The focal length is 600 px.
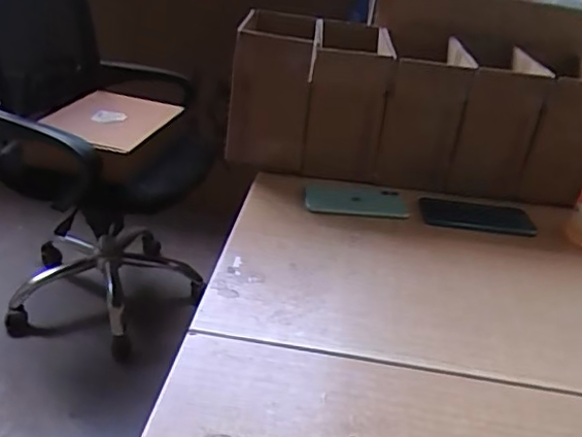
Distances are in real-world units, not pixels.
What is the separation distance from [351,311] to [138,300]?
1228 mm

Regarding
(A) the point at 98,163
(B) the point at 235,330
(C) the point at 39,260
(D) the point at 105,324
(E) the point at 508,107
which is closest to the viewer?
(B) the point at 235,330

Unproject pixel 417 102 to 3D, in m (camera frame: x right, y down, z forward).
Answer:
(0.179, -0.164, 0.842)

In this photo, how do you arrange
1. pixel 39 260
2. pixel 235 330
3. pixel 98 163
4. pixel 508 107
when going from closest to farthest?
pixel 235 330
pixel 508 107
pixel 98 163
pixel 39 260

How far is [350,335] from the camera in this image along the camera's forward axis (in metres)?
0.606

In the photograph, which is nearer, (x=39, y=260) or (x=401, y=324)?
(x=401, y=324)

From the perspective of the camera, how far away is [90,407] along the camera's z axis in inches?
56.57

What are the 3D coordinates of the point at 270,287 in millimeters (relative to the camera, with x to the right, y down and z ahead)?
(-23, 75, 662)

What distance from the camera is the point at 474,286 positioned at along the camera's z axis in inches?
27.68

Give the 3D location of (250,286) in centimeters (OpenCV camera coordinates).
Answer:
(-4.4, 7.4, 66.1)

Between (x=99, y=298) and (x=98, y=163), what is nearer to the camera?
(x=98, y=163)

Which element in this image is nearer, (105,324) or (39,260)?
(105,324)

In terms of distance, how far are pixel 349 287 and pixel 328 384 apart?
0.520 feet

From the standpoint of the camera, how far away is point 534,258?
0.793 m

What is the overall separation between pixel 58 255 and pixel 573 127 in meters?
1.529

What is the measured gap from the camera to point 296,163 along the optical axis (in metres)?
0.908

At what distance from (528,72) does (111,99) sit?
1.121m

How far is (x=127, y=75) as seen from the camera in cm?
172.5

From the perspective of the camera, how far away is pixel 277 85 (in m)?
0.881

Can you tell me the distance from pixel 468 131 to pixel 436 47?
222 mm

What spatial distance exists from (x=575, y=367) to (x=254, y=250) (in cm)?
37.6

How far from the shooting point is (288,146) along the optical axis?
0.899m

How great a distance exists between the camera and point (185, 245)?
197.1 centimetres
